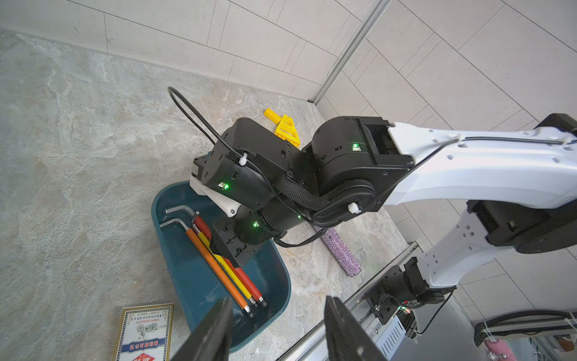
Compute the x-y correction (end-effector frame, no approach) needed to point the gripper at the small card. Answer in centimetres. 16.6 centimeters left and 17.4 centimeters down
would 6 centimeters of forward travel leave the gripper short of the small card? yes
